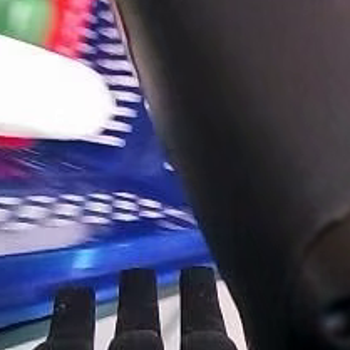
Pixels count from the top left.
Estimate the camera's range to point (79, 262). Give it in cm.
About 23.3 cm from the camera.
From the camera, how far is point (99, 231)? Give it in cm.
The camera is 26.9 cm from point (99, 231).
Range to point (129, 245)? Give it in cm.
Looks like 26.3 cm.
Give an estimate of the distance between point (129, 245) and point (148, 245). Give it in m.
The distance is about 0.014 m.
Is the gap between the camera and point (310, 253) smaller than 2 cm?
No.
